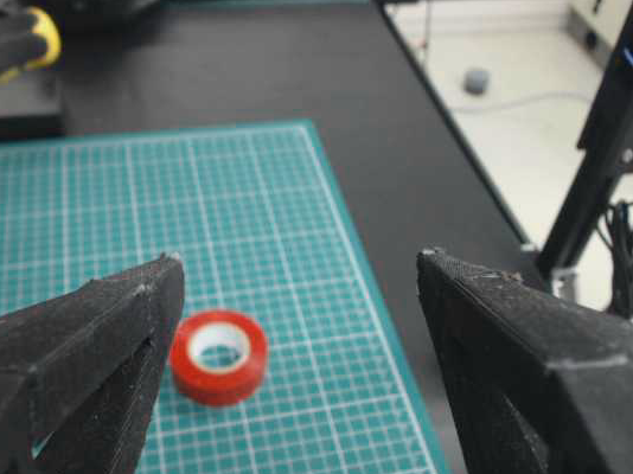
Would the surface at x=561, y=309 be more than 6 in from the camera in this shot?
no

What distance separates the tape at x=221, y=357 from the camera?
I'd say 18.8 in.

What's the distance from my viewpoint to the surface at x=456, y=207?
Roughly 23.8 in from the viewpoint.

